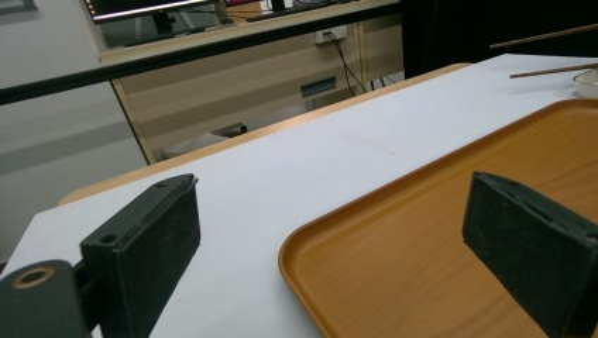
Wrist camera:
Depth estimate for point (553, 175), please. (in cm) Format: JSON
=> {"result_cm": 23.9}
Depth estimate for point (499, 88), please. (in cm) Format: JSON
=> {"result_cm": 44.3}
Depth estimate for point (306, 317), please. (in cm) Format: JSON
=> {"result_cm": 17.2}
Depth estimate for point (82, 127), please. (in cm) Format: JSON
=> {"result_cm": 114.7}
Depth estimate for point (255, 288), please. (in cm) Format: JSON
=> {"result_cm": 19.7}
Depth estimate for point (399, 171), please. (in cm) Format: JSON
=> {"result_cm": 29.0}
